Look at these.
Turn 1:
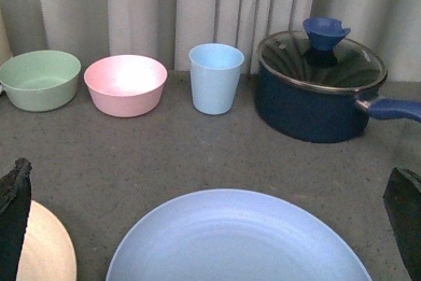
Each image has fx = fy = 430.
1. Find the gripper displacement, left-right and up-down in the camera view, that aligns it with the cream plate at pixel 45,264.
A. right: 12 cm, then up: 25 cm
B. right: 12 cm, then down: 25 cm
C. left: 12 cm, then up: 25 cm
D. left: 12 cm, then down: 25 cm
D.
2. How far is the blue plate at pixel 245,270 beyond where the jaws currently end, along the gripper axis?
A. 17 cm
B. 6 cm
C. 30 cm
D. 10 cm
A.
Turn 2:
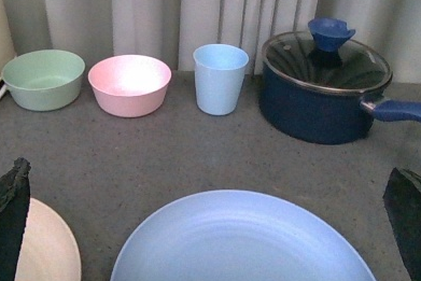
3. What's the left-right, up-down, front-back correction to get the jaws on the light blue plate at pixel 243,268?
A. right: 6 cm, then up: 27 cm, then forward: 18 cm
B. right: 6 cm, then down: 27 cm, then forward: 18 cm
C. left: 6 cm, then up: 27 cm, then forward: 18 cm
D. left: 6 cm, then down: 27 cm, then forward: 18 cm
B.
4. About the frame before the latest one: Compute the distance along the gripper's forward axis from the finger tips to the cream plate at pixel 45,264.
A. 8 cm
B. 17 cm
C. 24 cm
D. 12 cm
B.
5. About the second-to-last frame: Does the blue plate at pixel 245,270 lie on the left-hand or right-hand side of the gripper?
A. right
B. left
A.
